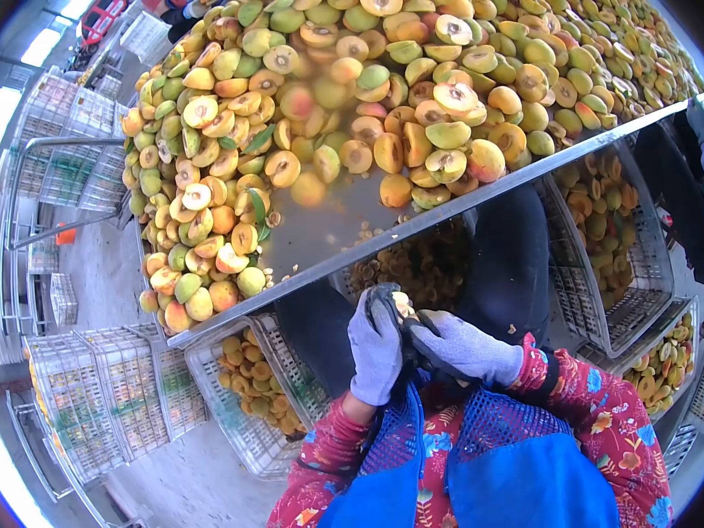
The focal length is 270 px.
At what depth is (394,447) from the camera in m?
0.235

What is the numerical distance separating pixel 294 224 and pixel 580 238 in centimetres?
62.7

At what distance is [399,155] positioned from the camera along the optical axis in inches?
16.64

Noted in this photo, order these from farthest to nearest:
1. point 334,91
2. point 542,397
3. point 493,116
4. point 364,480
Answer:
point 334,91
point 493,116
point 542,397
point 364,480

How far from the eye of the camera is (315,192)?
0.460m

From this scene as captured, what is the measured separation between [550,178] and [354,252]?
48.7 cm

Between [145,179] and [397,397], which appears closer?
[397,397]

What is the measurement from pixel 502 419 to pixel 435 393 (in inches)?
5.55

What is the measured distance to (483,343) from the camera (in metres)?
0.262

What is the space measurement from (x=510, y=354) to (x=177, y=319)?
0.583 meters

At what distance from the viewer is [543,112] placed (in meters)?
0.335

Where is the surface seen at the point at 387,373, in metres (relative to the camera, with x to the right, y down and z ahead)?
(0.041, 0.126, 0.290)

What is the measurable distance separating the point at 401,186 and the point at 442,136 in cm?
10.4

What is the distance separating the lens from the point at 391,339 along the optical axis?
29.3cm

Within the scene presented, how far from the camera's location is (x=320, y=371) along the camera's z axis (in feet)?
1.653

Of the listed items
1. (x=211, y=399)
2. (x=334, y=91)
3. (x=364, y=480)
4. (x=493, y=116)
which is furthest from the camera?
(x=211, y=399)

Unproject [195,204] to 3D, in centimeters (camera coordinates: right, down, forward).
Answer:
(-29.2, -11.4, 43.8)

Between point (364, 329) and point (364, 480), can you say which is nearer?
point (364, 480)

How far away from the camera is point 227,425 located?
717mm

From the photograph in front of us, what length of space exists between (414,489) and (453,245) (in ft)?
1.785

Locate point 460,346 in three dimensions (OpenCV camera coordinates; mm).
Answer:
(115, 87, 260)

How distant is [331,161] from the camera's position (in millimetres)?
423
